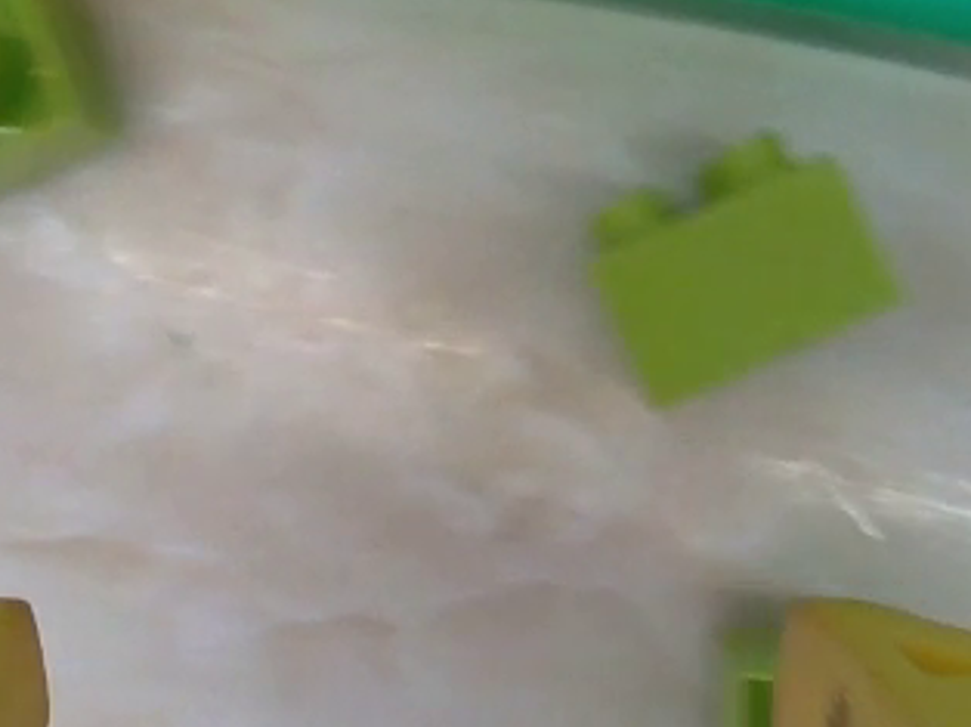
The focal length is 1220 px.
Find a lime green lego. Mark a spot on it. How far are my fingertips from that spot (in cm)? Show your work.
Where the fingertips would meet: at (410, 661), depth ≈ 9.3 cm
Lime green lego: at (715, 289), depth ≈ 14.1 cm
Forward = object depth − fingertip depth = 14.1 − 9.3 = 4.8 cm
Right of the fingertips ≈ 3.6 cm
Down from the fingertips ≈ -2.5 cm
Straight-line distance = √(forward² + right² + down²) = √(4.8² + 3.6² + (-2.5)²) = 6.5 cm
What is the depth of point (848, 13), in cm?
14.6
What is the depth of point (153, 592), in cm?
17.7
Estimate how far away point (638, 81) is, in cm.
17.5
